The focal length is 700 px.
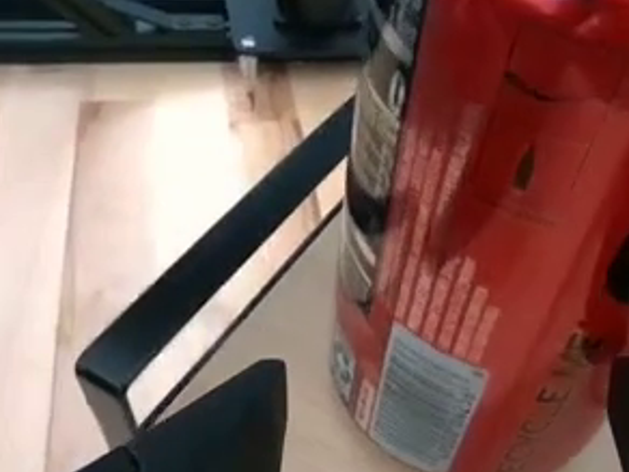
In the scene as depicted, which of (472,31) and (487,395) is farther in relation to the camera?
(487,395)

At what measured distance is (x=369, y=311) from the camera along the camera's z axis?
0.122 m

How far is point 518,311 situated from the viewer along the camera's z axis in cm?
9.9

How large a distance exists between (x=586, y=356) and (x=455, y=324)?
0.021 m

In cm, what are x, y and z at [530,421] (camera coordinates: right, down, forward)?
(3.9, 3.3, 12.0)

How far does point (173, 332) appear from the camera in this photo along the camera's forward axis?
134mm

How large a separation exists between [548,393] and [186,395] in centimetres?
8.2

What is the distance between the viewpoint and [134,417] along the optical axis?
133mm

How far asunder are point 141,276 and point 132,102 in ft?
0.502

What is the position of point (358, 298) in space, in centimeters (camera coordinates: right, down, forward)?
(0.8, 1.1, 12.4)

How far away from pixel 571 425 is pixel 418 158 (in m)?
0.064

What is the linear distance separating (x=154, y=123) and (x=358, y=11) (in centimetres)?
17.0

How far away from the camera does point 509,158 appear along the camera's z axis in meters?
0.083

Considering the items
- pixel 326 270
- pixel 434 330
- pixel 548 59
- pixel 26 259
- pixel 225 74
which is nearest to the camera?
pixel 548 59

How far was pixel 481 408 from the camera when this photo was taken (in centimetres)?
11.9

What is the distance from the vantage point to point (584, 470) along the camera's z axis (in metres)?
0.150

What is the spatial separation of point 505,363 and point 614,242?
0.030 meters

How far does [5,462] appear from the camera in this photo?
0.986 ft

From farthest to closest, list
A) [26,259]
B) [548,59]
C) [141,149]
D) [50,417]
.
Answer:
[141,149], [26,259], [50,417], [548,59]

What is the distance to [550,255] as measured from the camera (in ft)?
0.295

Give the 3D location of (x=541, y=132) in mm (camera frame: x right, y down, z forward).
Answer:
(26, -12, 79)

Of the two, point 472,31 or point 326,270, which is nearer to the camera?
point 472,31
